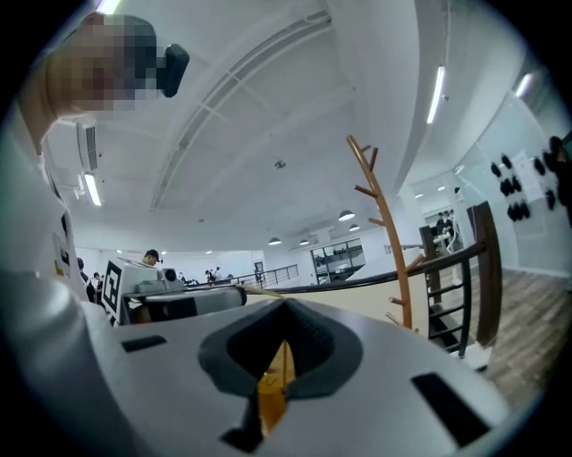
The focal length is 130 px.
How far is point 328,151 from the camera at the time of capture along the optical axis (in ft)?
9.423

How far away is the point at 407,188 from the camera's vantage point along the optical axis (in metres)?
2.530

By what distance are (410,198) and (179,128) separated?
4.724 m

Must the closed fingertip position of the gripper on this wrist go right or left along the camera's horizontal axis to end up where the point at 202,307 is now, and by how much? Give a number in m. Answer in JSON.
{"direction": "left", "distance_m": 0.070}

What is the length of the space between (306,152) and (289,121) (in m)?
0.887

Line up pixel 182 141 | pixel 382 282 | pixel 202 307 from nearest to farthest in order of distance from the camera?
pixel 202 307, pixel 382 282, pixel 182 141

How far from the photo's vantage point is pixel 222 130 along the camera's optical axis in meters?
1.943

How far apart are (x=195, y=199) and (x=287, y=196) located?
2.966 meters

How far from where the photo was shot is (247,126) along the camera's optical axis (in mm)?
1999

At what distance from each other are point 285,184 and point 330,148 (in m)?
1.599

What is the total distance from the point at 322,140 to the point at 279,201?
252.0 centimetres

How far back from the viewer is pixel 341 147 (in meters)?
2.799

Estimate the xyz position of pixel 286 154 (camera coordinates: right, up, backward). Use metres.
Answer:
(-0.025, 1.722, -2.839)

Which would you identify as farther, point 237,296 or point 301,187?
point 301,187

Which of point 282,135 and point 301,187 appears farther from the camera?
point 301,187

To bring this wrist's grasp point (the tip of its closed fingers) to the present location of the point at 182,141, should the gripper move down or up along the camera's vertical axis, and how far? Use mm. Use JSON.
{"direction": "up", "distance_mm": 1551}

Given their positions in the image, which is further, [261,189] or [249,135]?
[261,189]

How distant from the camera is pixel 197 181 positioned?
2.995m

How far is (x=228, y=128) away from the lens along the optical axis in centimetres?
192.9

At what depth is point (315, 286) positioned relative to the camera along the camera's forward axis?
1047 mm

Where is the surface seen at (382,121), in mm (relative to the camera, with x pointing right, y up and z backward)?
(1305, 1487, -1313)

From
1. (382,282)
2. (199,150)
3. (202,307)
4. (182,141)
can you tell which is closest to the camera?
(202,307)

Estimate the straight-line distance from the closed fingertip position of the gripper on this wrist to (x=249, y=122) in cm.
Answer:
274.0

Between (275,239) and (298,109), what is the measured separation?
4.529m

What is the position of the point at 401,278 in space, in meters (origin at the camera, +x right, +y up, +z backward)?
(0.382, -0.163, -0.357)

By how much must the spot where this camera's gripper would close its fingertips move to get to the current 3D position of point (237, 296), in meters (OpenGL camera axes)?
(-0.040, -0.009, -0.008)

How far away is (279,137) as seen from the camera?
7.791ft
